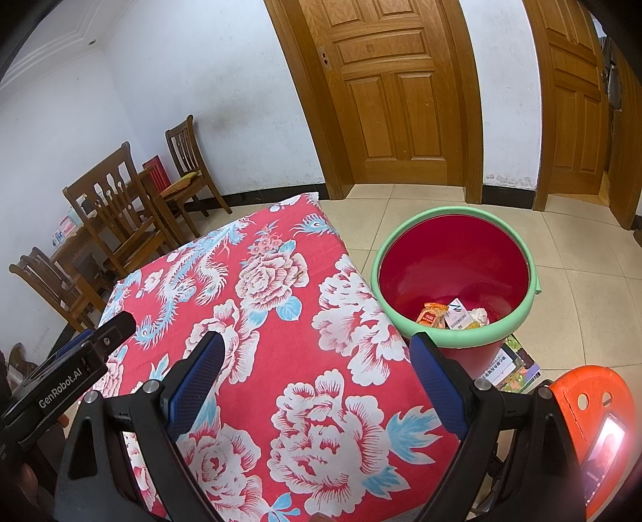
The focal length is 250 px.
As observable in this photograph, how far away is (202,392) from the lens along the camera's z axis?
0.080 meters

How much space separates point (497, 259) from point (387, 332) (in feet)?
0.884

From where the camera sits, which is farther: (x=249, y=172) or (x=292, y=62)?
(x=249, y=172)

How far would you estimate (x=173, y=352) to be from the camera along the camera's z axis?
0.287m

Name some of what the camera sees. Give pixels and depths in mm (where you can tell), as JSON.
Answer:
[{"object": "orange plastic stool", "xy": [594, 401]}, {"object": "phone", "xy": [606, 453]}, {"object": "white packet", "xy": [459, 315], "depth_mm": 428}, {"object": "crumpled scrap", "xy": [479, 315], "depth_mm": 417}, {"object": "orange snack wrapper", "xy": [431, 314], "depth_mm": 454}]

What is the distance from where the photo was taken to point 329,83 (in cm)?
123.1

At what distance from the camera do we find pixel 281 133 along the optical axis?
4.658ft

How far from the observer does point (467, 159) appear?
1.071 meters

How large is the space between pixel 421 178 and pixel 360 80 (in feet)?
2.448

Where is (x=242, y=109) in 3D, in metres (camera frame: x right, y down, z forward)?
(-0.510, -1.051, 1.359)

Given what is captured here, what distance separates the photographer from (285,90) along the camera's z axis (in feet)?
3.864

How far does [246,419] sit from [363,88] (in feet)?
5.249

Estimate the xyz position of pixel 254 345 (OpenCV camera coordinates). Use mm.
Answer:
(-74, 90, 267)

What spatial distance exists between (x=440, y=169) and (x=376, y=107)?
558 mm

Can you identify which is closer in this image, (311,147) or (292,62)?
(292,62)

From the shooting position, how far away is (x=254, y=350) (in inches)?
10.29

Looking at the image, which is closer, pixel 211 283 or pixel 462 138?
pixel 211 283

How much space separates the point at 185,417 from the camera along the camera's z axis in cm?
6.5
